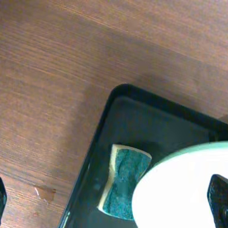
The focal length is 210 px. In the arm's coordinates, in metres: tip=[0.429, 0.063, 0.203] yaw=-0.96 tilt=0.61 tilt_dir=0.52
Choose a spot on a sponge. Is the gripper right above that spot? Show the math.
Sponge: at (123, 180)
Where the gripper would land: (98, 158)
Error right in the picture ≈ 0.033 m
Error up in the picture ≈ -0.028 m
Picture right, in the arm's axes = (cos(yaw), sin(yaw)) = (cos(-0.96), sin(-0.96)) = (0.574, -0.819)
Picture up, in the arm's axes = (-sin(yaw), cos(yaw)) = (0.819, 0.574)
Move = error right × picture right + error up × picture up = 0.033 × (0.574, -0.819) + (-0.028) × (0.819, 0.574) = (-0.004, -0.043) m
Goal = tip + move = (0.429, 0.063) + (-0.004, -0.043) = (0.425, 0.020) m
Distance to move = √((-0.004)² + (-0.043)²) = 0.043 m
Lined up (within 0.02 m)? 0.043 ≥ 0.02, so no
